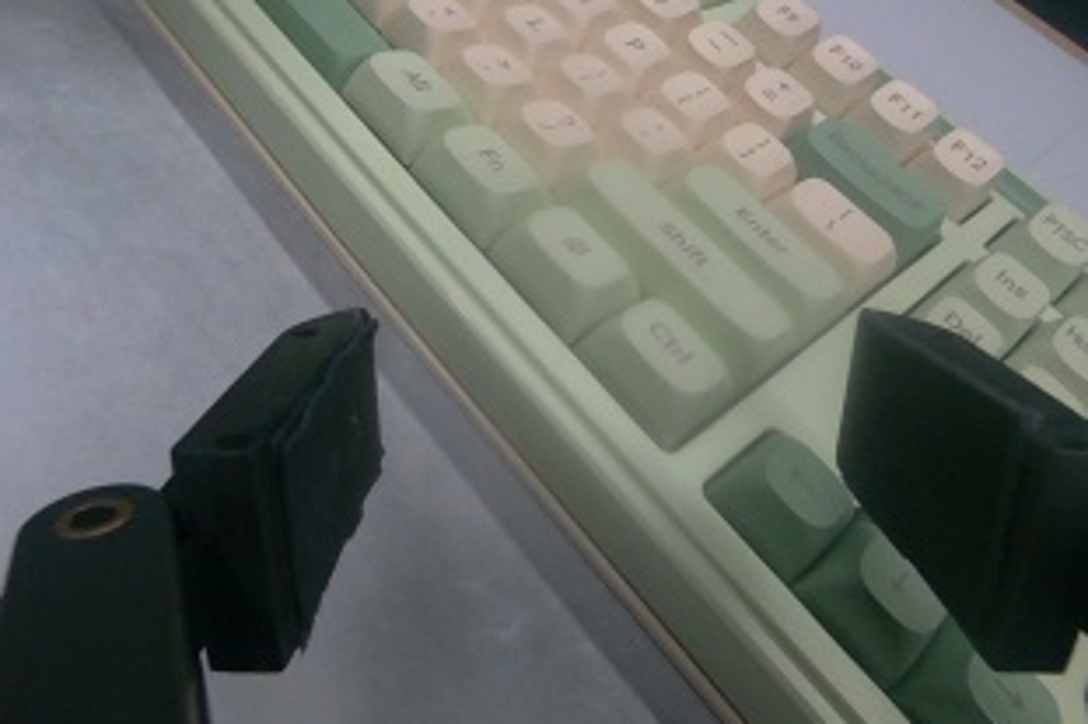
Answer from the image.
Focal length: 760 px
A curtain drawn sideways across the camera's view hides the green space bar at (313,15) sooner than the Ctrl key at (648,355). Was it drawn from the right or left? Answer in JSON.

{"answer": "left"}

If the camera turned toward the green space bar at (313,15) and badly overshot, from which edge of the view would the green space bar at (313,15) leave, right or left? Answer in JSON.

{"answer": "right"}

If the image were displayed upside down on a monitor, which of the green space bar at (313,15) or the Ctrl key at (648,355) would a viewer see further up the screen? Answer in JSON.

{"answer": "the Ctrl key"}

